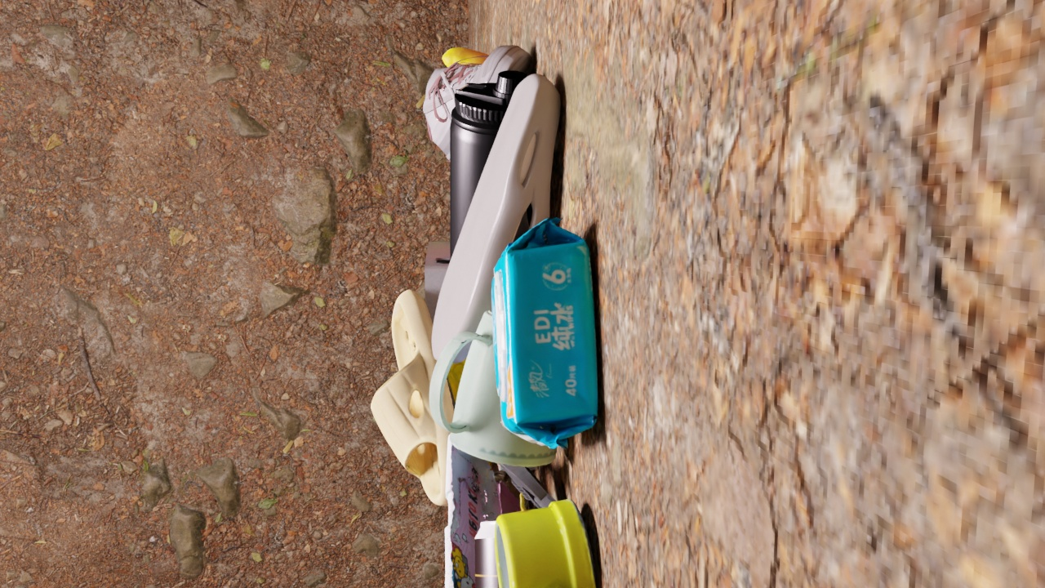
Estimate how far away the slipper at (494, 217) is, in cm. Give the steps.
Opposite edges: (546, 76), (438, 359)
Real size parallel to the image plane ≈ 26.1 cm
Size in the image = √((546 − 438)² + (359 − 76)²) = 303 px
Focal length ≈ 750 px
Distance = focal length × real size / size in the image = 750 × 26.1 / 303 = 64.6 cm
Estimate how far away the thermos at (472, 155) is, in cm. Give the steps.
Opposite edges: (525, 72), (450, 251)
Real size parallel to the image plane ≈ 19.0 cm
Size in the image = √((525 − 450)² + (251 − 72)²) = 194 px
Distance = focal length × real size / size in the image = 750 × 19.0 / 194 = 73.5 cm
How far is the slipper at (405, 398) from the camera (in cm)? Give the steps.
Opposite edges: (406, 290), (437, 506)
Real size parallel to the image plane ≈ 24.2 cm
Size in the image = √((437 − 406)² + (506 − 290)²) = 218 px
Distance = focal length × real size / size in the image = 750 × 24.2 / 218 = 83.3 cm
